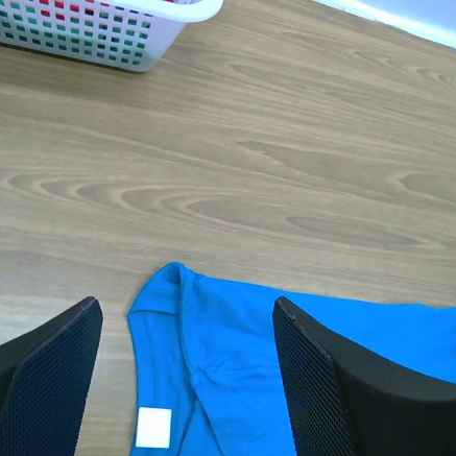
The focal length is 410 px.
Would moving the gripper 20 inches in its pointing direction leave it still before the basket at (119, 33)?

no

how far ahead of the gripper tips is the cloth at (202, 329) along its axis

3.0 inches

Which way should I jog the tool to line it up with the white label, left or right?

left

Side offset from my fingertips to the cloth?

right: 0.3 inches

Work out how far left or right the basket is from the claw.

left: 2.3 inches

